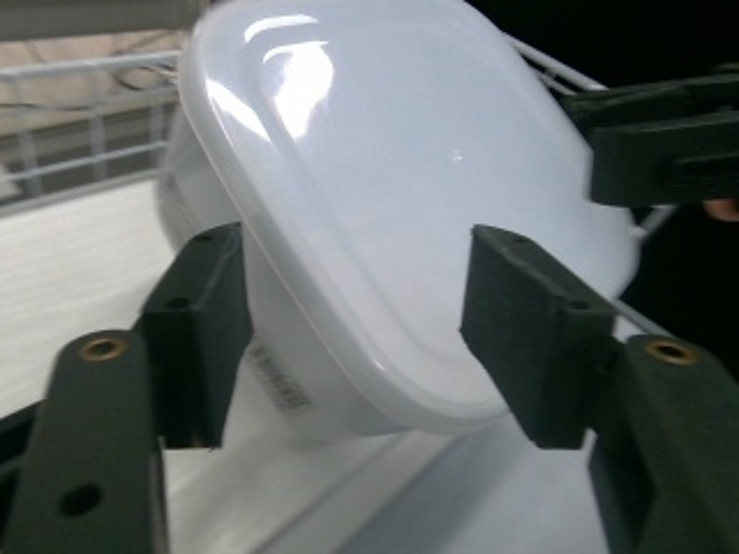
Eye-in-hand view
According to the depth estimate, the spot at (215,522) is 29 centimetres from the camera.
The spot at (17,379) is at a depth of 32 centimetres.
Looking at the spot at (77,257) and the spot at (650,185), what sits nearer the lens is the spot at (650,185).
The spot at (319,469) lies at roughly 33 centimetres from the camera.
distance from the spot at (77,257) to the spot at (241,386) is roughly 19 centimetres
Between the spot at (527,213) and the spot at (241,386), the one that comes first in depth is the spot at (527,213).
